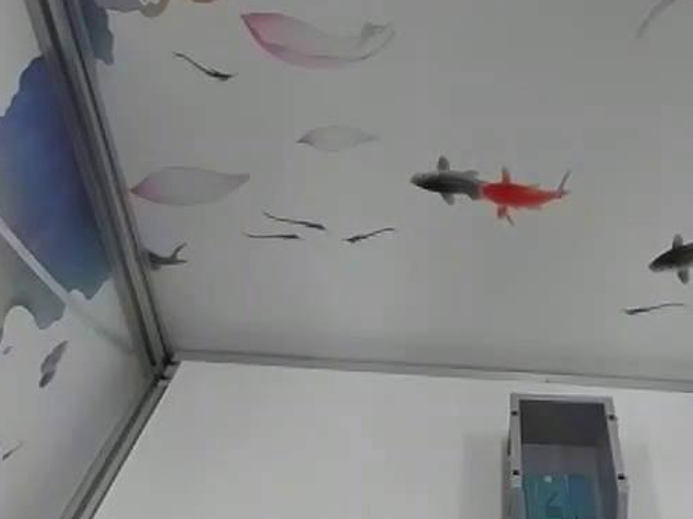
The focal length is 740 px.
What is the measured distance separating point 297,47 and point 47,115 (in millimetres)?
274

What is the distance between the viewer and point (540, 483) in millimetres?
823

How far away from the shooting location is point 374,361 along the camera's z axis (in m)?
1.045

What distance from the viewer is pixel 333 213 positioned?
3.144 feet

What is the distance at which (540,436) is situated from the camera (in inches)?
34.08

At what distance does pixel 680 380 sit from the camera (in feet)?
3.194

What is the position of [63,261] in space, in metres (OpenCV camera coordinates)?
(-0.320, 0.005, 0.928)

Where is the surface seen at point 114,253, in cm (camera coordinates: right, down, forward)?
(-28.8, -0.5, 100.8)

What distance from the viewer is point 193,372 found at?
3.496ft

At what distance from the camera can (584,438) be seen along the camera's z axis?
2.794ft

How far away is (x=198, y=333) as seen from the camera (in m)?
1.104

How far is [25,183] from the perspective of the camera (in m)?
0.856

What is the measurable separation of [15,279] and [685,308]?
2.595 ft

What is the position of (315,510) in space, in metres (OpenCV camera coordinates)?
(-0.034, 0.283, 0.832)

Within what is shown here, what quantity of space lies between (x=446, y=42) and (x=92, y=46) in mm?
389
